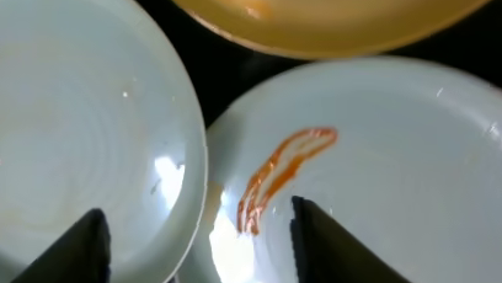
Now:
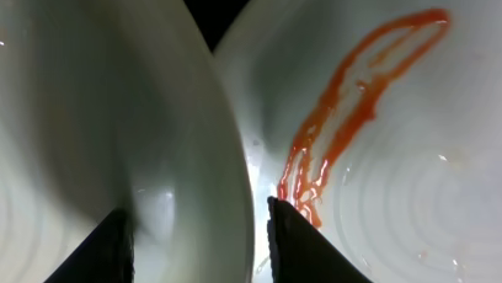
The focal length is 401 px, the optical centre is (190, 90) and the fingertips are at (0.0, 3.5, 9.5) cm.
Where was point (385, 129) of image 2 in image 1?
[299, 189]
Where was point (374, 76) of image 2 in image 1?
[297, 155]
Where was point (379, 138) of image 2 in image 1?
[295, 193]
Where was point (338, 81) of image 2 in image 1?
[279, 152]
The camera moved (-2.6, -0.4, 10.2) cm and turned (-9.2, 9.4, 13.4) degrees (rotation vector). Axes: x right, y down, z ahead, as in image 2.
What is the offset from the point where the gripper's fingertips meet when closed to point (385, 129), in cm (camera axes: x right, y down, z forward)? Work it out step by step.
In image 1: (299, 189)
Lens distortion: small
Without the rotation = (299, 189) rotated by (9.2, -9.4, -13.4) degrees = (241, 102)
Shift in x = 241 - 385 = -144 px
Pixels from centre = 241 - 190 = 51 px
Depth = (focal length * move right - pixels from centre * move ahead) / shift = (401 * (-2.6) - 51 * 10.2) / (-144) = (-1042.6 - 520.2) / (-144) = -1562.8 / (-144) = 10.9 cm
Right of the camera = (x - centre x) * depth / focal length = (385 - 190) * 10.9 / 401 = 5.3 cm
Down from the camera = (y - centre y) * depth / focal length = (129 - 90) * 10.9 / 401 = 1.1 cm
From the fingertips = (right, down, depth) - fingertips = (5.3, 1.1, 10.9) - (0.0, 3.5, 9.5) = (5.3, -2.4, 1.4) cm
Between the fingers? no
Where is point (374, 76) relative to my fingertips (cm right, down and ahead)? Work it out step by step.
In image 1: (297, 155)
Lens distortion: small
Without the rotation = (297, 155) rotated by (9.2, -9.4, -13.4) degrees = (233, 72)
Shift in x = 233 - 374 = -141 px
Pixels from centre = 233 - 190 = 43 px
Depth = (focal length * move right - pixels from centre * move ahead) / shift = (401 * (-2.6) - 43 * 10.2) / (-141) = (-1042.6 - 438.6) / (-141) = -1481.2 / (-141) = 10.5 cm
Right of the camera = (x - centre x) * depth / focal length = (374 - 190) * 10.5 / 401 = 4.8 cm
Down from the camera = (y - centre y) * depth / focal length = (76 - 90) * 10.5 / 401 = -0.4 cm
From the fingertips = (right, down, depth) - fingertips = (4.8, -0.4, 10.5) - (0.0, 3.5, 9.5) = (4.8, -3.9, 1.0) cm
Between the fingers? no
